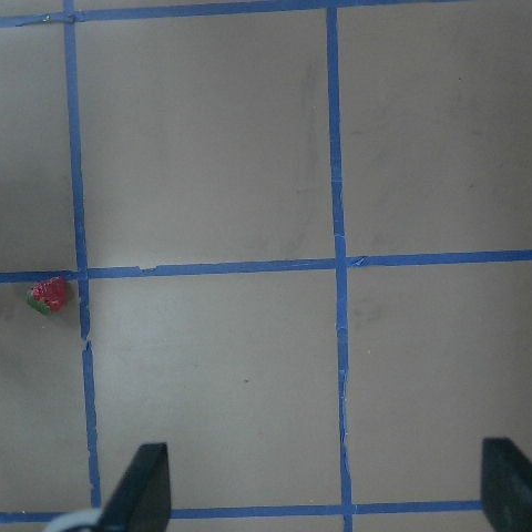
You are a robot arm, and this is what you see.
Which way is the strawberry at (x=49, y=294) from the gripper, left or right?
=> Left
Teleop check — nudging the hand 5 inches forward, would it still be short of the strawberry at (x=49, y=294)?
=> Yes
